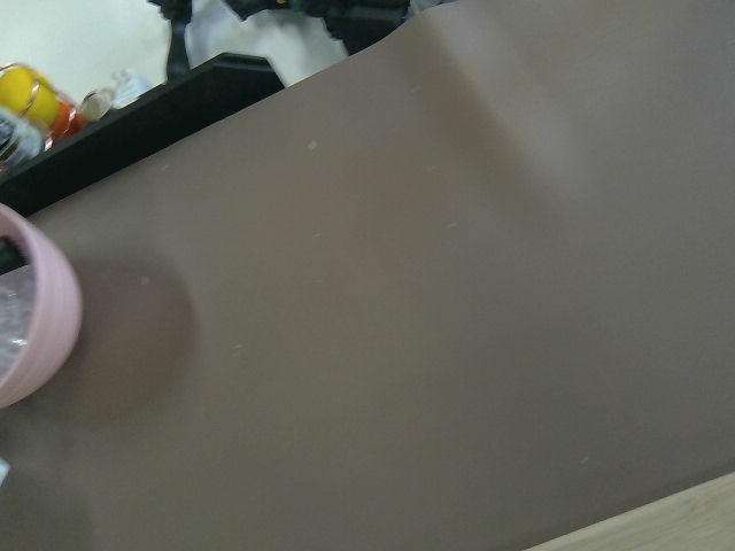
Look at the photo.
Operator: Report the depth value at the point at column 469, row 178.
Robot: around 41.5 cm
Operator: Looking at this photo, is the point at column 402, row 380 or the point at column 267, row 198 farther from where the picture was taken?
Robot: the point at column 267, row 198
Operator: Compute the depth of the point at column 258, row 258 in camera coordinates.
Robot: around 43.9 cm
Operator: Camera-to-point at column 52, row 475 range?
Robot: around 43.2 cm
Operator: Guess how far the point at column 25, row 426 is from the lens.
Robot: around 44.8 cm
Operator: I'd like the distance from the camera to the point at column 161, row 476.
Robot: around 41.0 cm
